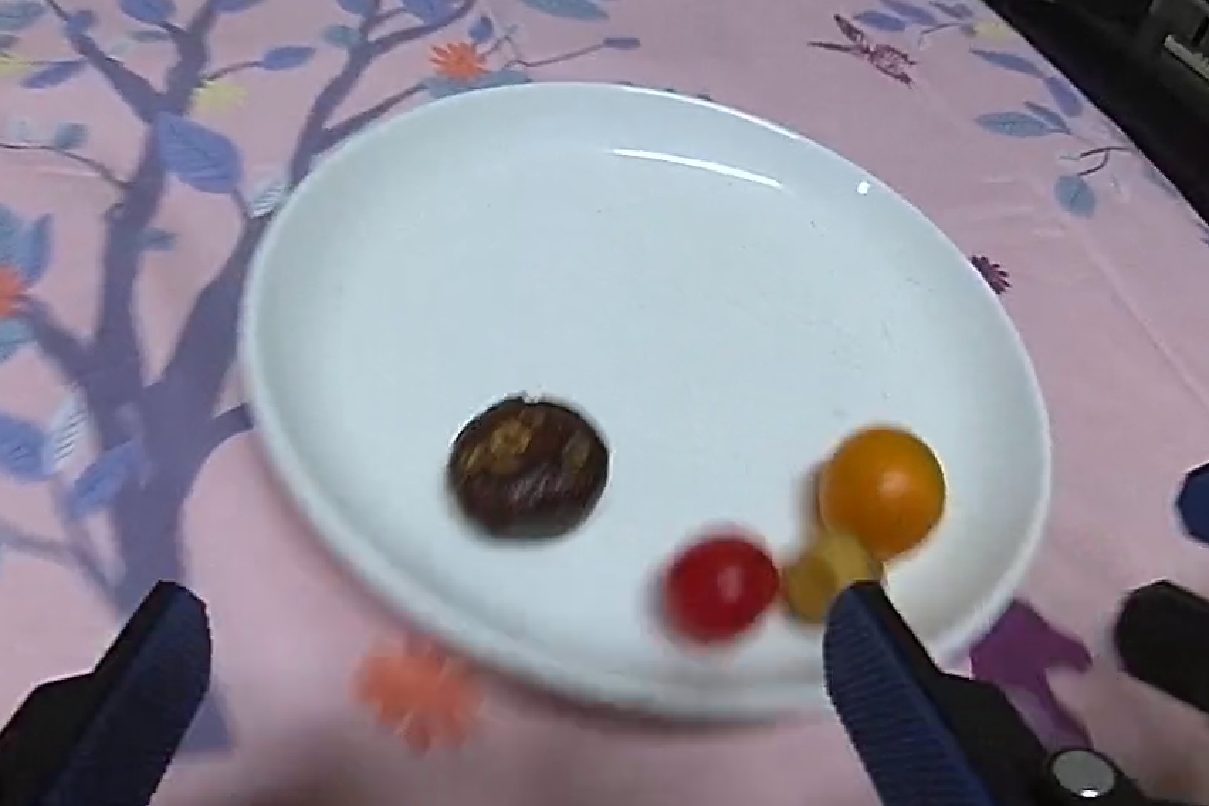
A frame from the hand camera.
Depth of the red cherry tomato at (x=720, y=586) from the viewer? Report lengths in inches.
About 7.8 inches from the camera.

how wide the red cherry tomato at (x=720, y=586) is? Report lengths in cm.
Just about 2.8 centimeters.

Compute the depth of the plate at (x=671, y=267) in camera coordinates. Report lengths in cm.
Approximately 31.3 centimeters.

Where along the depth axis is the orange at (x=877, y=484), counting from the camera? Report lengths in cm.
Its depth is about 22.1 centimeters.

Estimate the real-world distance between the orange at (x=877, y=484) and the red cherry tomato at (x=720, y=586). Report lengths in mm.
About 58 millimeters apart.

